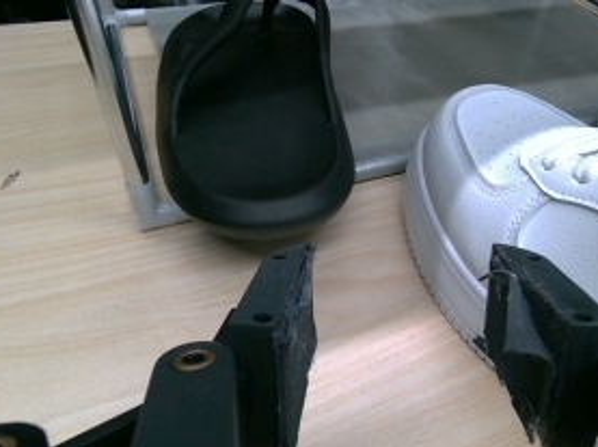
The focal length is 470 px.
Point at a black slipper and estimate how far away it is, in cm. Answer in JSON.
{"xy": [253, 141], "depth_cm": 23.0}
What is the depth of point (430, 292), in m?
0.22
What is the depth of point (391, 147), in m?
0.29
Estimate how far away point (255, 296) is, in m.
0.08
